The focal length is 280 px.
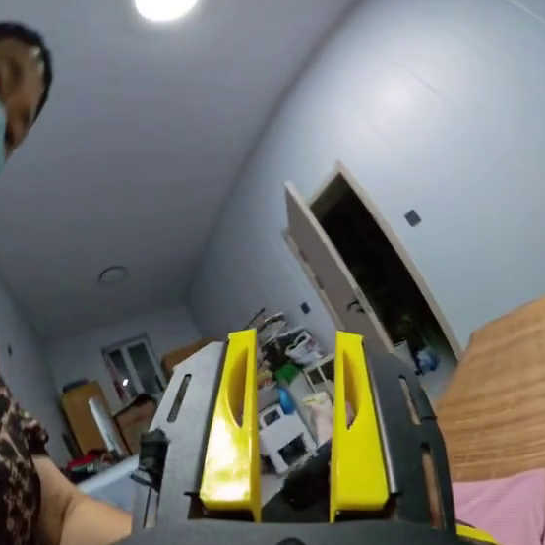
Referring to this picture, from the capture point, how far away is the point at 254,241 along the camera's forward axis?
409.5 cm

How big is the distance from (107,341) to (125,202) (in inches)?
131.65

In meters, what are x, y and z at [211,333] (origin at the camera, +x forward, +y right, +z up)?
(5.645, -1.313, -1.247)

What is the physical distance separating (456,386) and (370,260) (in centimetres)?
250.9

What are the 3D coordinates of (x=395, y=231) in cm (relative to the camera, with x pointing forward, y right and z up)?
(246.1, 114.1, 42.6)

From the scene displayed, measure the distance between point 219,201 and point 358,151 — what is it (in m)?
2.442

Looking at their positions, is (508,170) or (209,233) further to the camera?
(209,233)

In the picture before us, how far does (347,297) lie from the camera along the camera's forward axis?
248.0 cm

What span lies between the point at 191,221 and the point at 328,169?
2451mm

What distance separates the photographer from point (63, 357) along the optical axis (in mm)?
4634

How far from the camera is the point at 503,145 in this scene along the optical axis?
1596 mm

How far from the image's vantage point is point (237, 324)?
478.5cm

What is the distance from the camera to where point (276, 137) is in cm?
343.3

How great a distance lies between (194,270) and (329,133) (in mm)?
3840

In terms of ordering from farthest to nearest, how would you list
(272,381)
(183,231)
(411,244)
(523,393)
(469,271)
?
(183,231) > (272,381) > (411,244) > (469,271) > (523,393)

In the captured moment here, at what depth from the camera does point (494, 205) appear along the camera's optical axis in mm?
1740

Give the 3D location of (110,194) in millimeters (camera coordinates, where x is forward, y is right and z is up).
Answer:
(3218, -2035, 1082)

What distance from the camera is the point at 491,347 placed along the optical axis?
1.047m

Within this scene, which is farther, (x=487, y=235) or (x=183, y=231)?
(x=183, y=231)

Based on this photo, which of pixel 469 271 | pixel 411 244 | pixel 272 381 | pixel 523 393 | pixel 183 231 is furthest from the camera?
pixel 183 231

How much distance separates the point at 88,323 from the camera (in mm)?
5001

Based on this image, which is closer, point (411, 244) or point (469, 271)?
point (469, 271)

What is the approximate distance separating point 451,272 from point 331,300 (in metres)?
1.405
